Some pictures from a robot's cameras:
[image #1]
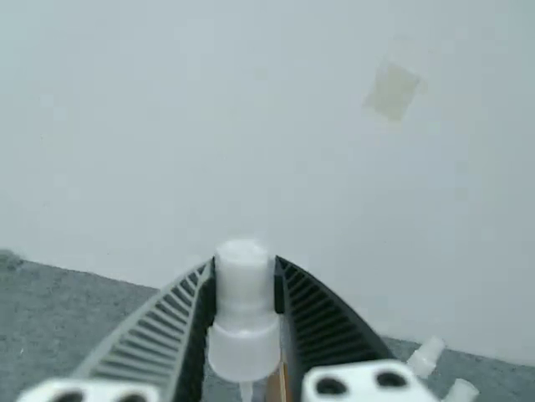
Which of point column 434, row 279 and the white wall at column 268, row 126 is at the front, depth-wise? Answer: The white wall at column 268, row 126.
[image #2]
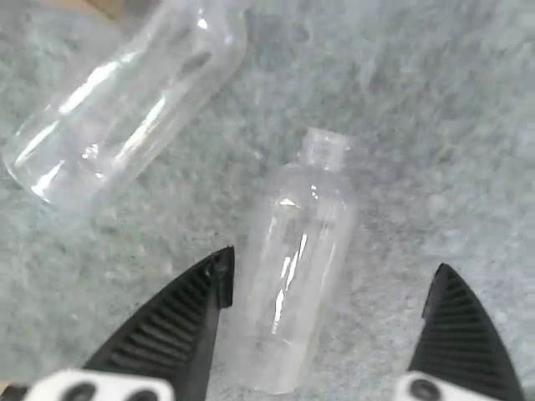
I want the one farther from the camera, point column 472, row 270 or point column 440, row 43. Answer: Point column 472, row 270.
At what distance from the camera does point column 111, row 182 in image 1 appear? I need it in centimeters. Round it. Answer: 48 cm.
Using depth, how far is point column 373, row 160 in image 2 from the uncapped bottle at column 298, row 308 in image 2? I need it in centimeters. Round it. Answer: 8 cm.
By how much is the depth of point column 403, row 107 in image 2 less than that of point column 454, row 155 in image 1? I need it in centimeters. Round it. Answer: 36 cm.
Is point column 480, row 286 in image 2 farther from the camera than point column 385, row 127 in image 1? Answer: No.
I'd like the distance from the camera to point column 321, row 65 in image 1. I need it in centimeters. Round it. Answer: 46 cm.
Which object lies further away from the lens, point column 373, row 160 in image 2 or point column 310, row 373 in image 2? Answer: Point column 310, row 373 in image 2.
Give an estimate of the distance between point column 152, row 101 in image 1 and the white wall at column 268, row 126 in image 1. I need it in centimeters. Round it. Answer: 14 cm.
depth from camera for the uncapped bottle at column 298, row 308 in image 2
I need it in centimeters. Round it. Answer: 19 cm.
